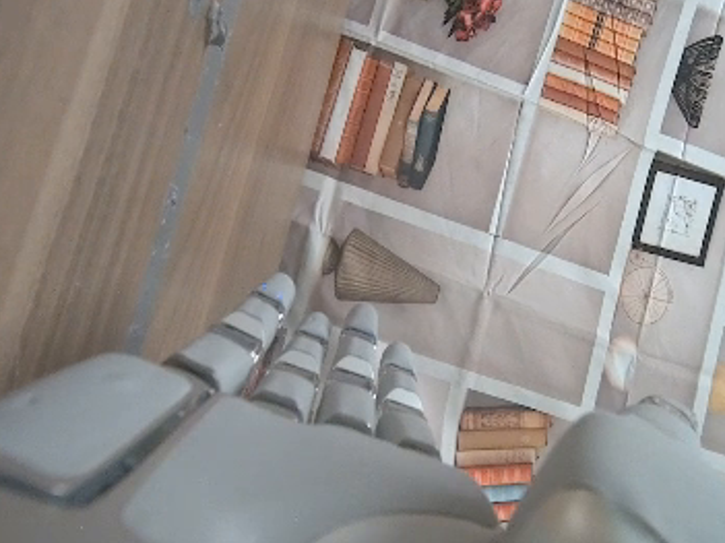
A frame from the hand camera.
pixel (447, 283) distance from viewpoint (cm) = 53
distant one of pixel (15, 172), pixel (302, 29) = pixel (302, 29)
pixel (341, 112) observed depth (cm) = 55
